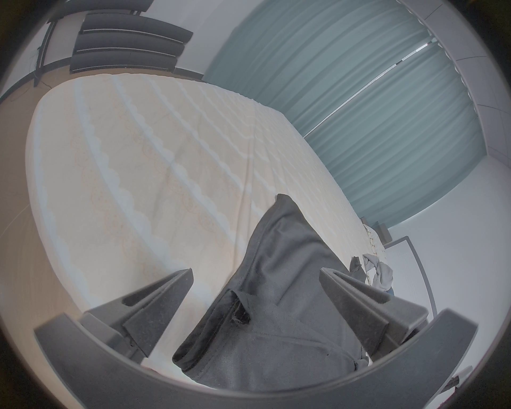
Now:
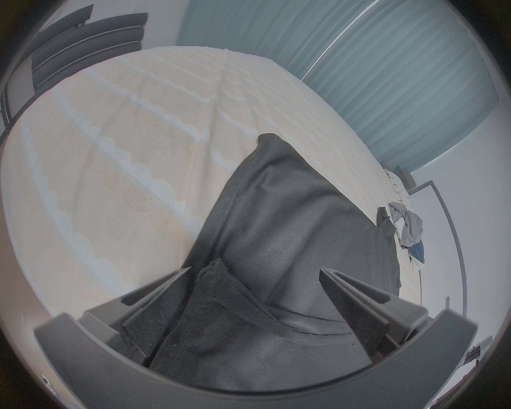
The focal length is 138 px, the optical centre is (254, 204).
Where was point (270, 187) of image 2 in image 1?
[282, 232]
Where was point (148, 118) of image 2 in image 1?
[209, 160]
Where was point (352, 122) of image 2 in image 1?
[341, 180]
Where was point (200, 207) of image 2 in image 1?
[244, 237]
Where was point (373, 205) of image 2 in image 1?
[348, 254]
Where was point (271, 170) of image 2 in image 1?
[283, 220]
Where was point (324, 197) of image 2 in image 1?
[312, 243]
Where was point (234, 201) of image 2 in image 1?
[263, 238]
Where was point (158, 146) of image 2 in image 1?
[218, 188]
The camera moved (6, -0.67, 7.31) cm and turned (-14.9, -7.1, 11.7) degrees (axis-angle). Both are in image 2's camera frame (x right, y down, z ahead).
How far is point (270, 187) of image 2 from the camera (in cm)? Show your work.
Same point in image 1: (282, 232)
Lens distortion: small
Corrected for the turn = (282, 232) rotated by (14.9, 7.1, -11.7) degrees = (301, 188)
Parallax in x = 301 - 270 = 31 px
Pixels from centre = 301 - 254 = 47 px
Depth = (focal length × move right - pixels from centre × move ahead) / parallax = (138 × 6 - 47 × 7.31) / 31 = (828 - 343.57) / 31 = 484.43 / 31 = 15.6 cm
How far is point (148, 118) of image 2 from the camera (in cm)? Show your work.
Same point in image 1: (209, 160)
Lens distortion: too large to triangulate
Depth by eye ≈ 12.1 cm
